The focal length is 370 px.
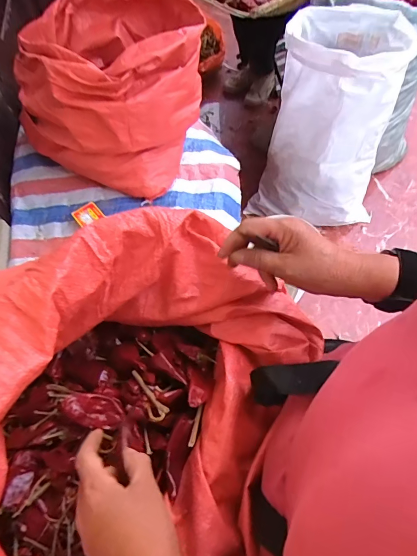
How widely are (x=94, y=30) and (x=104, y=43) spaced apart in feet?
0.118

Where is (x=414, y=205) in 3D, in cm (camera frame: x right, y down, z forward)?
(81.3, -28.8, 148.1)

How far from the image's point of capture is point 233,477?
380 mm

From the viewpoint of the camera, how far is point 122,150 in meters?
0.844

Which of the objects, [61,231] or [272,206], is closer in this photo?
[61,231]

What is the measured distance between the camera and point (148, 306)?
461 millimetres

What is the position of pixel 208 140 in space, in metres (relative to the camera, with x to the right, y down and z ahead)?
(0.000, -0.406, 1.084)

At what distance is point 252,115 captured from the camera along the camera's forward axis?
177.7 centimetres

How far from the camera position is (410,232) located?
134.4cm

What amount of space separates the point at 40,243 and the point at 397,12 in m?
1.154

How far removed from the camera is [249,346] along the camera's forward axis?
432 millimetres

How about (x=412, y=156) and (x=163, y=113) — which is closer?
(x=163, y=113)

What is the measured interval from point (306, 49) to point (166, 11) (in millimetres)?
373

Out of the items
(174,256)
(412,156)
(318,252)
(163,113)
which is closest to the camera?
(318,252)

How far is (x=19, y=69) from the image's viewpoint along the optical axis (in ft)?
2.952

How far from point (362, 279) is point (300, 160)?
2.941ft

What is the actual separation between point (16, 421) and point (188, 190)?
0.706m

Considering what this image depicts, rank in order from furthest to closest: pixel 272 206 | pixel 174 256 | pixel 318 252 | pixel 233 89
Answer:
pixel 233 89
pixel 272 206
pixel 174 256
pixel 318 252

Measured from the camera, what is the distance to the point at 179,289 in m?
0.438

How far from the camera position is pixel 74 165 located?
3.083 feet

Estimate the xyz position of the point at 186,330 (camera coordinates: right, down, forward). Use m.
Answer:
(-0.029, 0.070, 0.488)

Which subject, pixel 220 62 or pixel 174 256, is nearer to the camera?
pixel 174 256

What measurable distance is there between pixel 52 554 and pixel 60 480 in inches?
2.85
